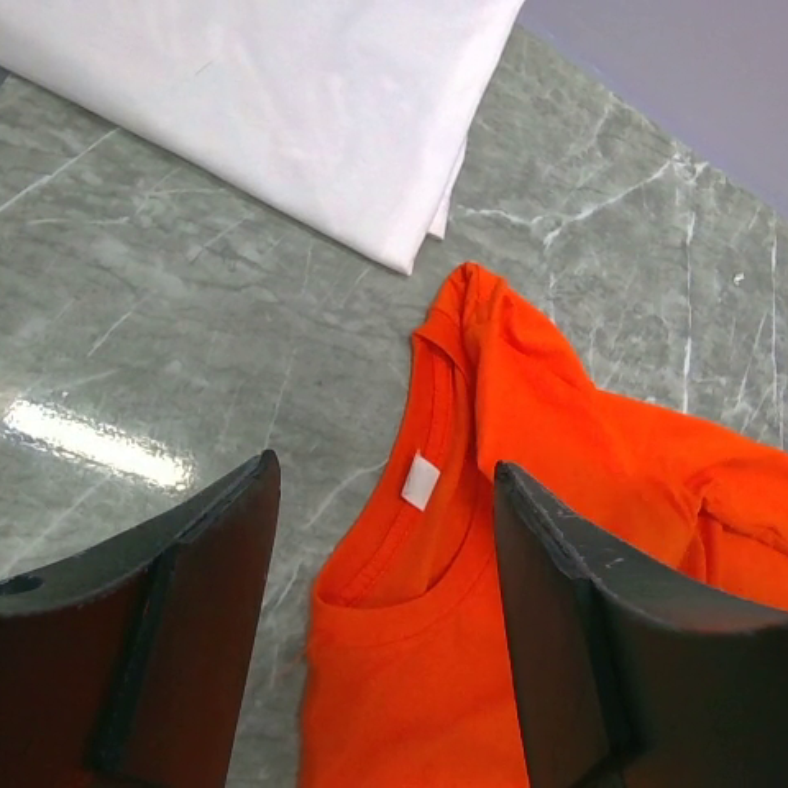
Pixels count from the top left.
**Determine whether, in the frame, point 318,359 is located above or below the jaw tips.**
Above.

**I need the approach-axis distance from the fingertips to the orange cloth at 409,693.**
Around 1.5cm.

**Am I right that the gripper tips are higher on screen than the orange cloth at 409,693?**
Yes.

